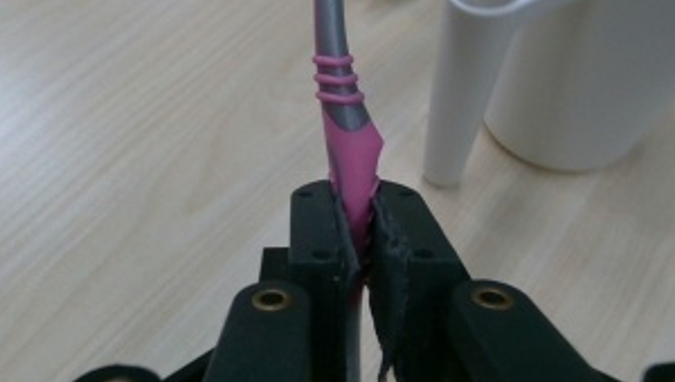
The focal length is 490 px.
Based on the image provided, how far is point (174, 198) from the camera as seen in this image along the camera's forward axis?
22.0cm

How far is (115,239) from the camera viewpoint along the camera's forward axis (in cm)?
21.0

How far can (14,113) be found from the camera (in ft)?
0.829

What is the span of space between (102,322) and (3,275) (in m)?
0.054

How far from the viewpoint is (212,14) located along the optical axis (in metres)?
0.289

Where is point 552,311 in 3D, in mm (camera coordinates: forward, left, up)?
(189, -81, -46)

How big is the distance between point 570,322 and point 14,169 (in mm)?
258

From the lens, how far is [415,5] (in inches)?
11.22

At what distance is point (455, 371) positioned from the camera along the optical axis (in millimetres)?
75

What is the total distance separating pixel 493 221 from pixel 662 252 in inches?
2.59

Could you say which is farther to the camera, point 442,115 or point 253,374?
point 442,115

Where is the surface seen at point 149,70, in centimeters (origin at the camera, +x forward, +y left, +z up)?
(26.6, 10.5, 6.7)

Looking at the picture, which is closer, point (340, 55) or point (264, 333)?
point (264, 333)

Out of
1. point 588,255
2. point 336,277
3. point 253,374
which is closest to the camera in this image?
point 253,374

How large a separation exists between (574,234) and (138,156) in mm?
200

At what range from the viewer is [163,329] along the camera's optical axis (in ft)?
0.620

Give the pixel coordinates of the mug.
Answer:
(626,41)

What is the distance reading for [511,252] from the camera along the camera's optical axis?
0.664 feet
